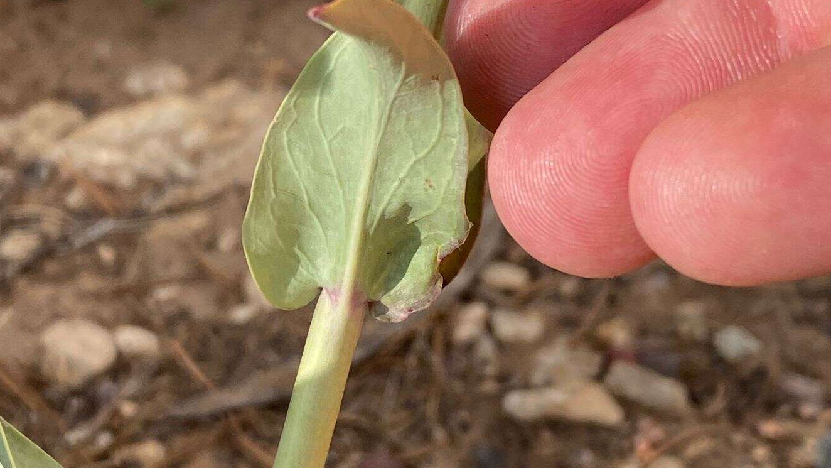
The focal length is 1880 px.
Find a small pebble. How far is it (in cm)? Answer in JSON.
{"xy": [565, 406], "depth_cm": 40.1}
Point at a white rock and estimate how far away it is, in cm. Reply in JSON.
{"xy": [173, 139], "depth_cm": 47.3}
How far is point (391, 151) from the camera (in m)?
0.282
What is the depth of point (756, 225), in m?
0.279
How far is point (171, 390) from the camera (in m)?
0.404
